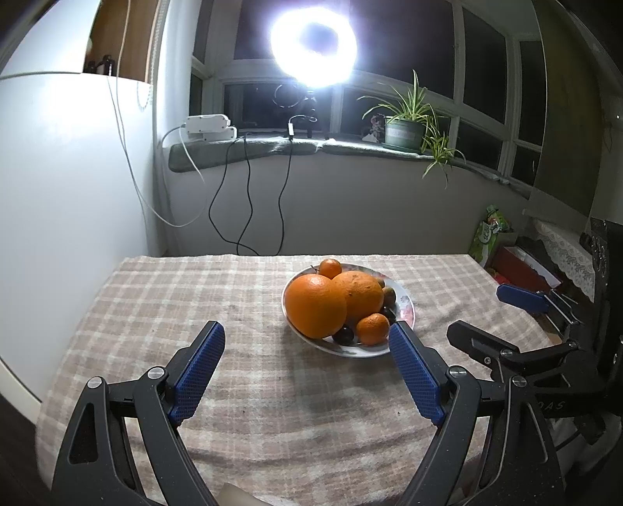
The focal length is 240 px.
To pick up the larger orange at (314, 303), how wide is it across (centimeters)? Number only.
7
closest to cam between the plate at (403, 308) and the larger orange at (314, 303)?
larger orange
